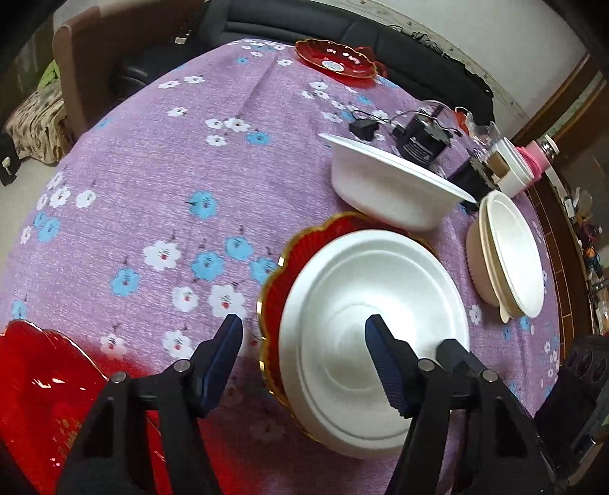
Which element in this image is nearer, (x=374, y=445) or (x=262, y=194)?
(x=374, y=445)

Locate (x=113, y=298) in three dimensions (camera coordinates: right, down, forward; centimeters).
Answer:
(-12.8, 2.8, 11.6)

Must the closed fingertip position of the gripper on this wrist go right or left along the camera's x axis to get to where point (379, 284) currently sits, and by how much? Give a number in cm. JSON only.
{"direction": "right", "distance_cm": 5.0}

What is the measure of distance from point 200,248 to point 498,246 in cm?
24.5

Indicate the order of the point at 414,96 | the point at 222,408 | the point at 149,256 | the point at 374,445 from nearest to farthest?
1. the point at 374,445
2. the point at 222,408
3. the point at 149,256
4. the point at 414,96

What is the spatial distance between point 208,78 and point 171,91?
0.059 metres

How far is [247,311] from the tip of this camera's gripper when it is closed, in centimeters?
3.8

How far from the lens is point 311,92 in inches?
10.83

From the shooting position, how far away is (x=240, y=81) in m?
0.242

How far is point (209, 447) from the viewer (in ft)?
0.327

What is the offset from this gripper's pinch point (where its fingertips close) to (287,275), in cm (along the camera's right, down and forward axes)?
(-0.9, -2.4, 0.1)

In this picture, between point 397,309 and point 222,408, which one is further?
point 397,309

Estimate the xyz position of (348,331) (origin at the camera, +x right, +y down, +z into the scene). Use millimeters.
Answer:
(29, 49, 144)

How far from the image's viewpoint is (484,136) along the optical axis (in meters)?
0.773

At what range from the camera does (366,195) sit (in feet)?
0.486

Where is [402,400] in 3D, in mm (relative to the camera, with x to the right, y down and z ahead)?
(33, 48, 62)

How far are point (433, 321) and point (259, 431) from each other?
13.7 cm

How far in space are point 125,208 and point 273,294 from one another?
0.135 meters

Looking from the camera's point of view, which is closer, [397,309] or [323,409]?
[323,409]

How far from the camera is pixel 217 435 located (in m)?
0.105

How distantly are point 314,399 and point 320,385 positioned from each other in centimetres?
1.6

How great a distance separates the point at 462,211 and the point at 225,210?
29.0cm

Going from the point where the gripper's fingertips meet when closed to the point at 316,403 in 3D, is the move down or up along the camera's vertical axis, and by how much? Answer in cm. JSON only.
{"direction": "down", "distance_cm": 3.5}

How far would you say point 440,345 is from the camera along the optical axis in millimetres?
133

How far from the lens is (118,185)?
141 mm

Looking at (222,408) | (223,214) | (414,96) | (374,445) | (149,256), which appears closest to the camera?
(374,445)

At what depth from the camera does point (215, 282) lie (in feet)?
0.474
